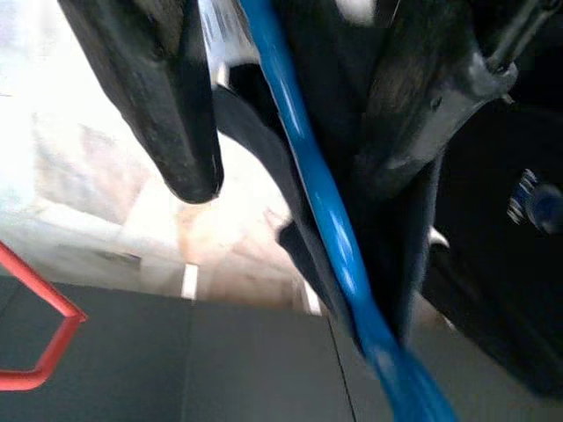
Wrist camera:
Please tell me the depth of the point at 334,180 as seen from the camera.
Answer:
About 3.4 inches.
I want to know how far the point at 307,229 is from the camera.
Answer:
About 3.4 inches.
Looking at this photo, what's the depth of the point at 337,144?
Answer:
About 3.4 inches.
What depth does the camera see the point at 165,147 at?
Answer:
About 2.7 inches.
